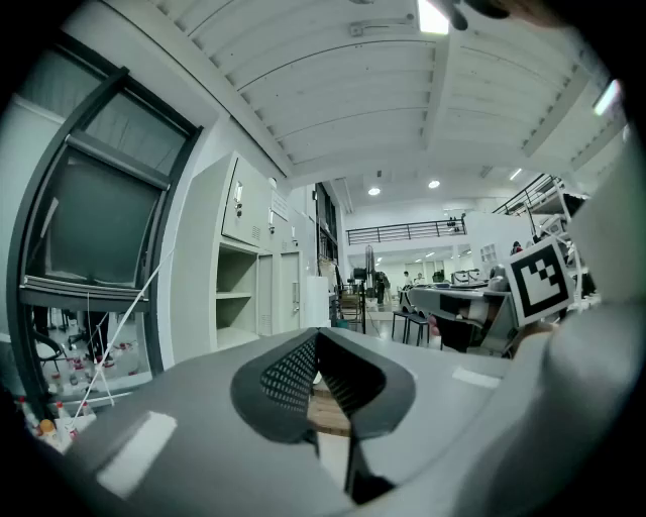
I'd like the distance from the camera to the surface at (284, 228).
1.04 m
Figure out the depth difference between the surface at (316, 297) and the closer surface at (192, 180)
0.67 m
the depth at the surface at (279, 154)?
1.65 m
